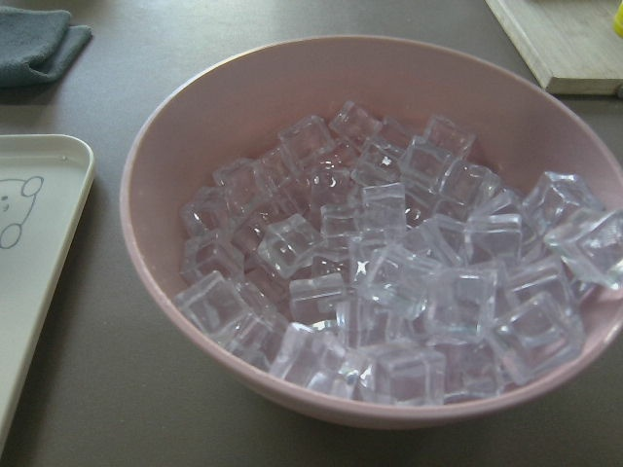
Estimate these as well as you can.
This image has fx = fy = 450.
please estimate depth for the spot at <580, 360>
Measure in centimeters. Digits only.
13.4
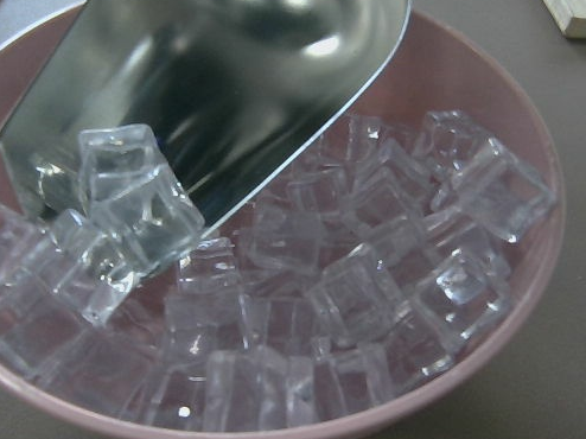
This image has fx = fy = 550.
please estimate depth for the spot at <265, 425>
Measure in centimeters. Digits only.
14.2
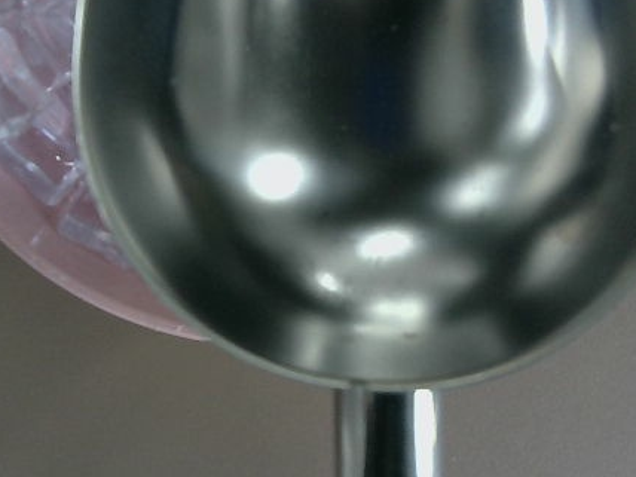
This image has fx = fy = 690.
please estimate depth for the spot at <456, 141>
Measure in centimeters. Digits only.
11.7
